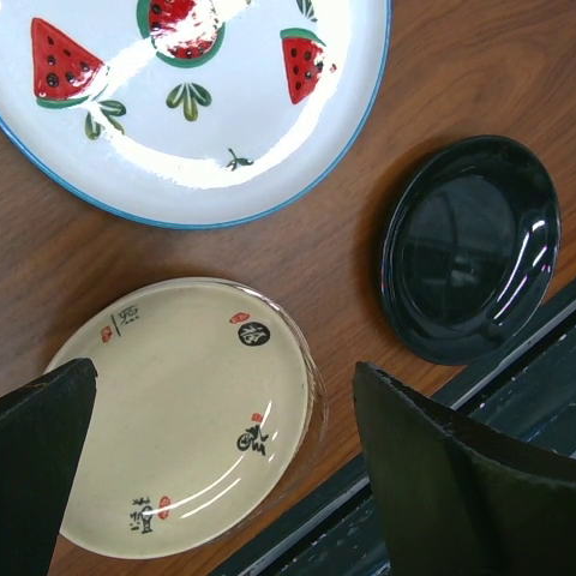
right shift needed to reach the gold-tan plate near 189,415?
No.
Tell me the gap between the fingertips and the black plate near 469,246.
About 9.3 inches.
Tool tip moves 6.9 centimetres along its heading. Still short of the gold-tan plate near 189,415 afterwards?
No.
